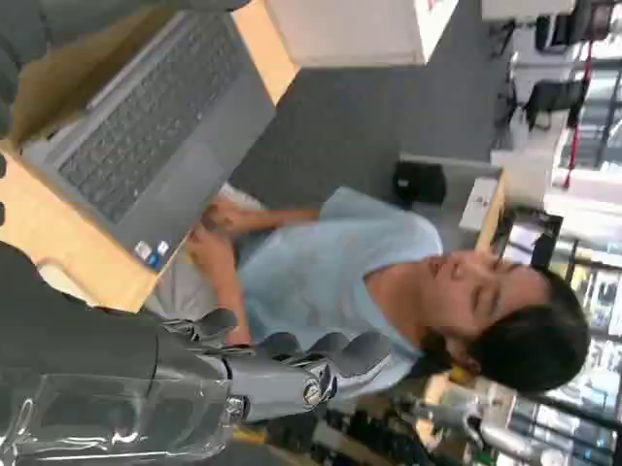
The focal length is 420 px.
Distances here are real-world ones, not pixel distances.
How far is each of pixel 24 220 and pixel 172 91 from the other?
0.740 feet

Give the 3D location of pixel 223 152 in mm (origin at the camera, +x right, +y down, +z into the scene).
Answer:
(-128, -117, 606)

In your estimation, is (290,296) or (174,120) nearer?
(174,120)

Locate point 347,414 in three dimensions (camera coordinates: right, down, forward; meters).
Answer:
(0.158, 0.798, 1.850)

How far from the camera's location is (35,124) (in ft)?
1.371

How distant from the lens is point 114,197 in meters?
0.475

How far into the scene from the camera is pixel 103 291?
511 millimetres

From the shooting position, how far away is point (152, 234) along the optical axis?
53.1 cm

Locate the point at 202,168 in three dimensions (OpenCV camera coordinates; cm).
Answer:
(-15.2, -9.0, 58.1)

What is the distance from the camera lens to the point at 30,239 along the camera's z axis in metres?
0.432

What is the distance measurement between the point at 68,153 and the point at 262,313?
522 millimetres

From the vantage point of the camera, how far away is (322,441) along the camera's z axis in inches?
72.73

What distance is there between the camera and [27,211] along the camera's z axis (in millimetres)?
424

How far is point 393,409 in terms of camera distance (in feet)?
5.770

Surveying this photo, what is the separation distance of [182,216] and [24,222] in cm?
19.0

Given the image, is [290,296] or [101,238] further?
[290,296]

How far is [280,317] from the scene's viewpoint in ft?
2.738

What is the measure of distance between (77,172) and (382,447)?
166.9 centimetres

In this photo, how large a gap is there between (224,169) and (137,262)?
184 millimetres

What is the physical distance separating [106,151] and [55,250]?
12.5 centimetres
